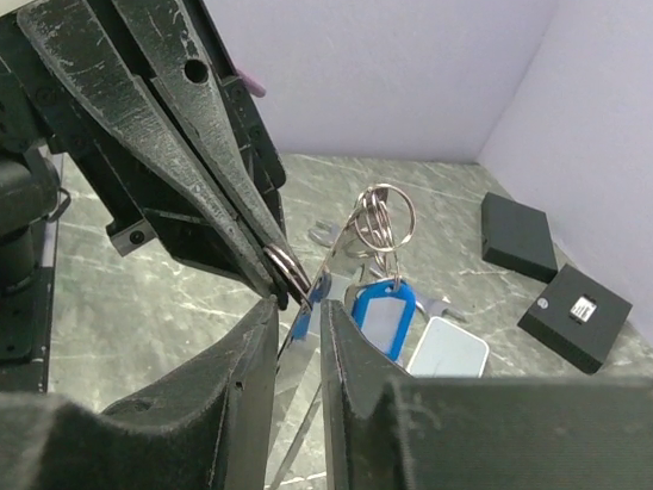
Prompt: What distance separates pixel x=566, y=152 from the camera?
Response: 31.8 inches, roughly.

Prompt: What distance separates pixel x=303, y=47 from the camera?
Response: 28.8 inches, roughly.

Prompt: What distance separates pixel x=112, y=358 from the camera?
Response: 17.9 inches, roughly.

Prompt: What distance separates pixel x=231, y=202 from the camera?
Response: 6.3 inches, roughly.

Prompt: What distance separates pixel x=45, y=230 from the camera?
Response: 21.6 inches, roughly.

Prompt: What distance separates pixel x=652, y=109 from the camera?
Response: 26.8 inches, roughly.

